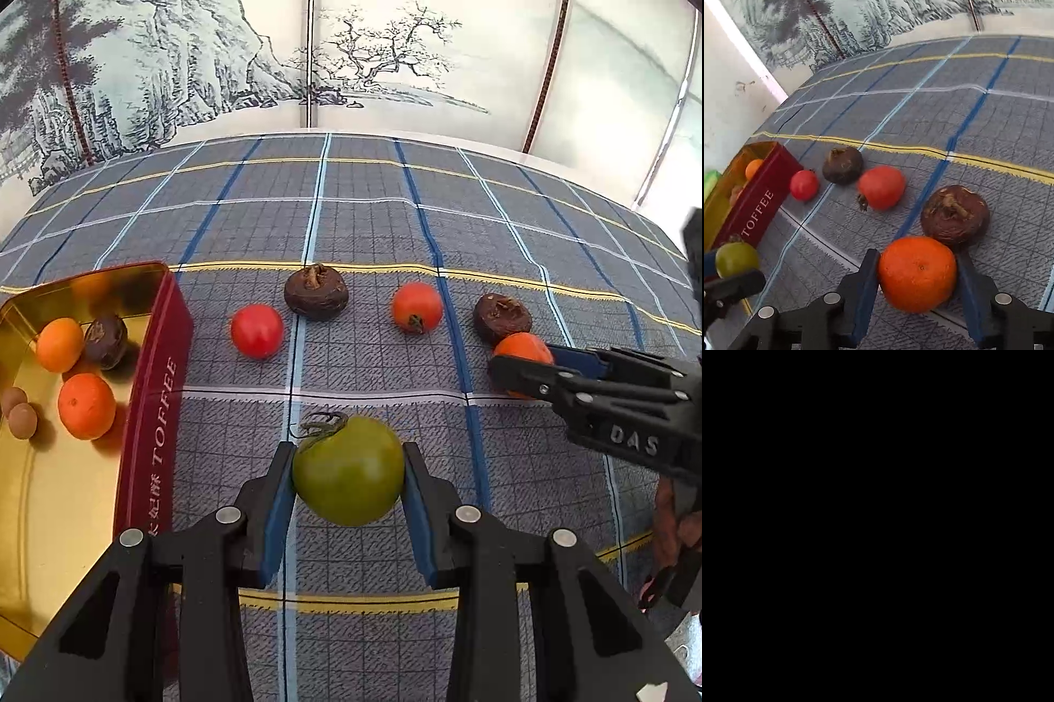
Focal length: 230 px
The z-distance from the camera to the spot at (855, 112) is 0.320 m.
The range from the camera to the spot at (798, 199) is 0.223 m.
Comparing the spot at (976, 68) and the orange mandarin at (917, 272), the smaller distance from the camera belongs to the orange mandarin at (917, 272).
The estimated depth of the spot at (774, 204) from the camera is 0.251 m.
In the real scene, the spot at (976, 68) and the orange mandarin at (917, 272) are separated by 0.277 m, point to point.
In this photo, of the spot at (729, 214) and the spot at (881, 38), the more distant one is the spot at (881, 38).
